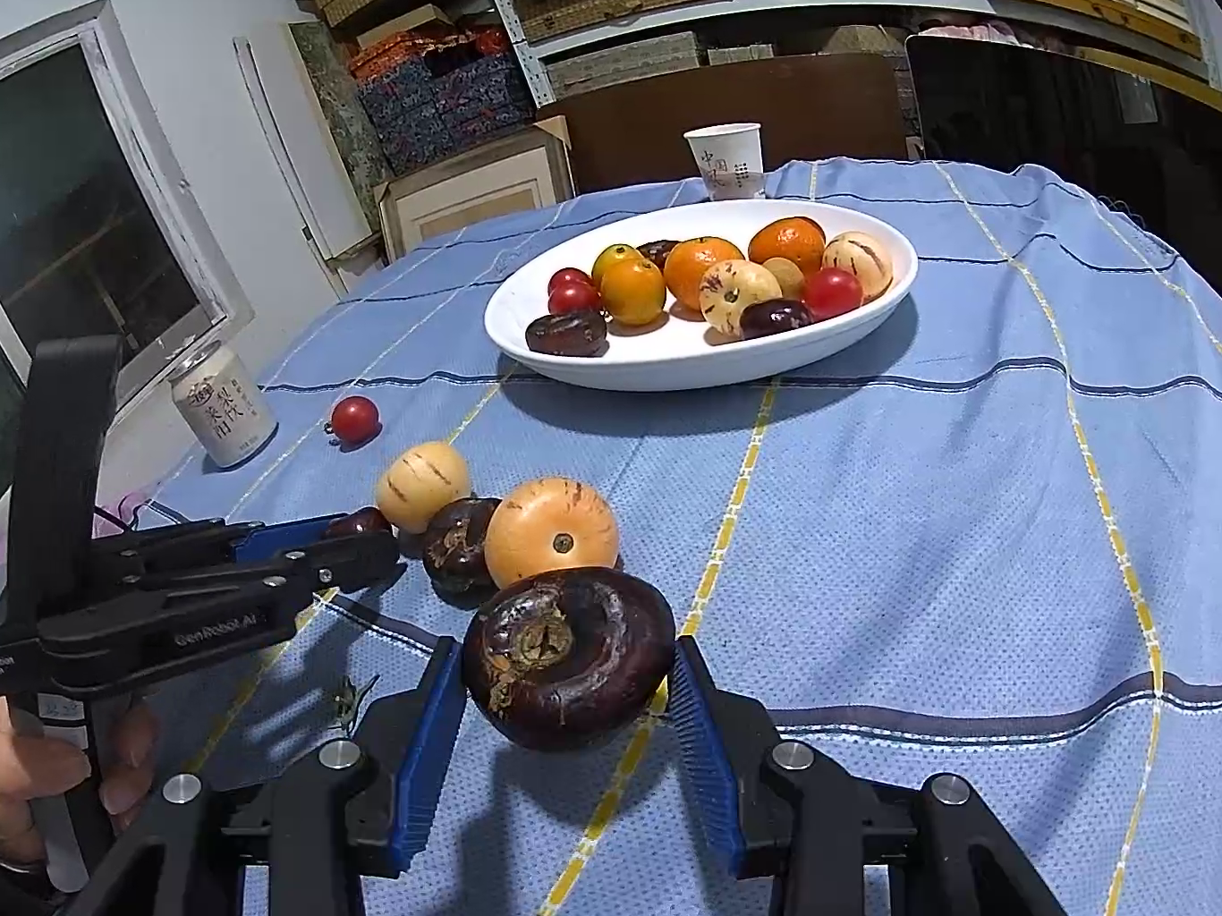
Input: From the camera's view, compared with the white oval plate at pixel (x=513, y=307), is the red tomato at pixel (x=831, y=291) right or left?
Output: right
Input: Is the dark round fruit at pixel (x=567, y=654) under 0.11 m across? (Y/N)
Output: Y.
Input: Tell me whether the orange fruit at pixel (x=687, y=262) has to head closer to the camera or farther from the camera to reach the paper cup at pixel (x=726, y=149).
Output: farther
